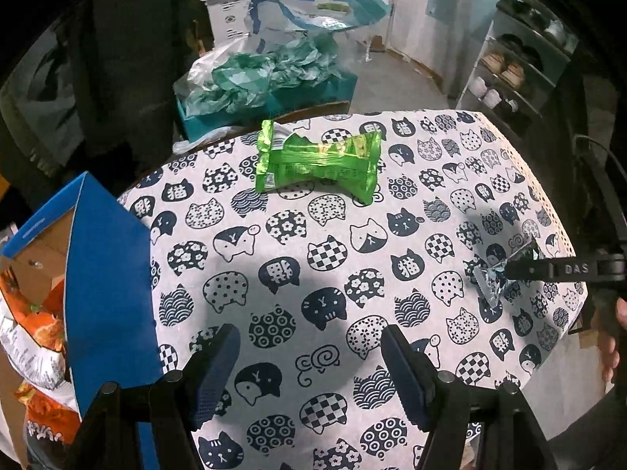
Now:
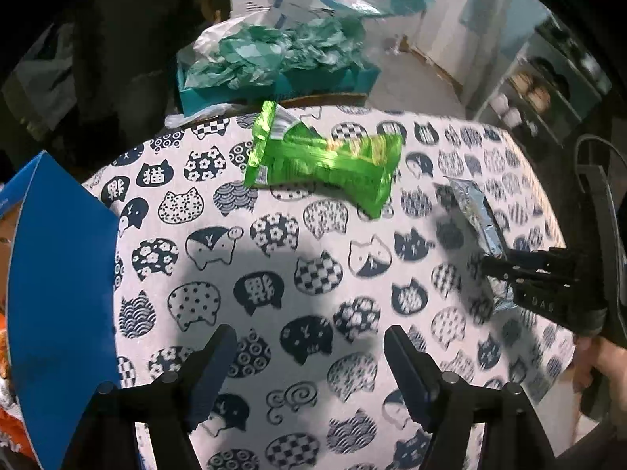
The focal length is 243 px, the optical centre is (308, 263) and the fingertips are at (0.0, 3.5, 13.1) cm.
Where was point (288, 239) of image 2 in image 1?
[298, 229]
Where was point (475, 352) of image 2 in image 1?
[477, 308]
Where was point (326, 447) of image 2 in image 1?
[354, 404]
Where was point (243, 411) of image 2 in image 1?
[276, 377]
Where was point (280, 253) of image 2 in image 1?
[293, 241]
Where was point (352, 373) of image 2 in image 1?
[367, 333]
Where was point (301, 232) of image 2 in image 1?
[308, 222]
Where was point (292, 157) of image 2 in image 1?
[292, 162]
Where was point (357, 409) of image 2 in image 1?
[377, 365]
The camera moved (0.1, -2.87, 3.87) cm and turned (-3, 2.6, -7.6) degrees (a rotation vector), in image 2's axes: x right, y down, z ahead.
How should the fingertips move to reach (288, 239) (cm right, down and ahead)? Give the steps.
Match in image 1: (298, 229)
Lens distortion: small
Without the rotation = (298, 229) rotated by (3, -2.6, 7.6) degrees = (292, 214)
Shift in y = 214 - 239 = -25 px
Pixels from centre = 214 - 263 = -49 px
Depth = (focal length * move down - pixels from centre * move ahead) / shift = (243 * (-2.87) - (-49) * 3.87) / (-25) = (-697.41 - (-189.63)) / (-25) = -507.78 / (-25) = 20.3 cm
Right of the camera = (x - centre x) * depth / focal length = (288 - 308) * 20.3 / 243 = -1.7 cm
Down from the camera = (y - centre y) * depth / focal length = (239 - 263) * 20.3 / 243 = -2.0 cm
Offset = (right, down, depth) - fingertips = (-1.7, -2.0, 20.3) - (0.0, 3.5, 13.1) = (-1.7, -5.5, 7.2) cm
Would the fingertips close on that exact spot? no
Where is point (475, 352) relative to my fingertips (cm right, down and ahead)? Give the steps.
Match in image 1: (477, 308)
Lens distortion: too large to triangulate
Estimated depth: about 18.9 cm
Right of the camera: about 16.7 cm
Down from the camera: about 8.9 cm
Offset = (right, down, depth) - fingertips = (16.7, 8.9, 18.9) - (0.0, 3.5, 13.1) = (16.7, 5.4, 5.8) cm
Would the fingertips close on that exact spot? no
